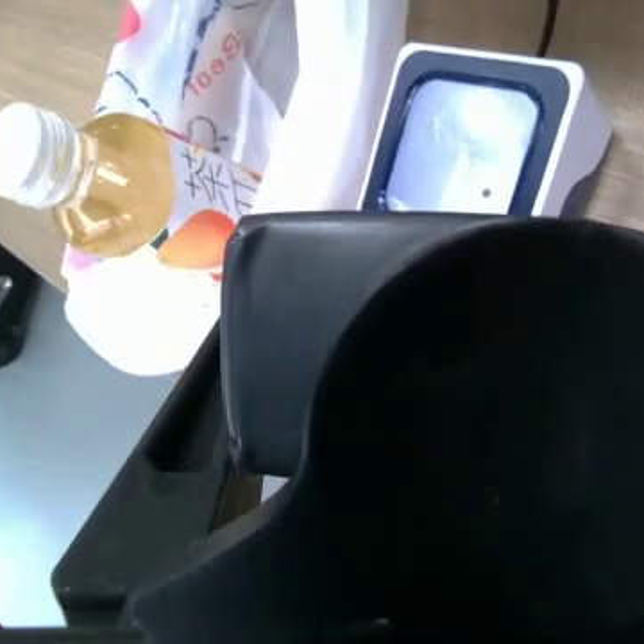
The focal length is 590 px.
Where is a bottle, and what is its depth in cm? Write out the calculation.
Location: (136, 190)
Edge pixels: (78, 249), (143, 118)
Size in the image = √((143 - 78)² + (249 - 118)²) = 146 px
True size ≈ 6.7 cm
Depth = focal length × true size / size in the image = 590 × 6.7 / 146 = 27.1 cm
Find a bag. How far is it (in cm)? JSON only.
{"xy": [254, 74], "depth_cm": 40.7}
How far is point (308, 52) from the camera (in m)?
0.319
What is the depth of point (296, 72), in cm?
38.7
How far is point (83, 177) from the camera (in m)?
0.242
